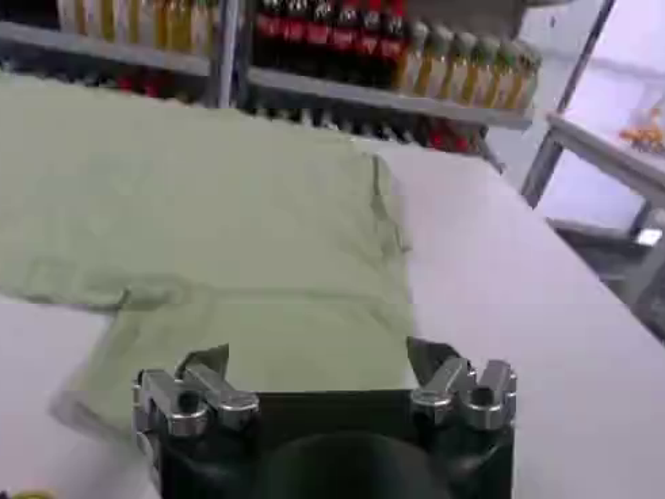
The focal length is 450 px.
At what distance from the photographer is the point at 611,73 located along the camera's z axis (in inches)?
81.42

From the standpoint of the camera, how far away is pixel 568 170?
91.79 inches

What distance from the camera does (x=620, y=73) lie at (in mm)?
2071

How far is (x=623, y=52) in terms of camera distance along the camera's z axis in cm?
202.4

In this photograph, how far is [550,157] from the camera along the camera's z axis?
131.7 cm

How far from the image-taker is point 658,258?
0.90m

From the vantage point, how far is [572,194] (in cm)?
239.8
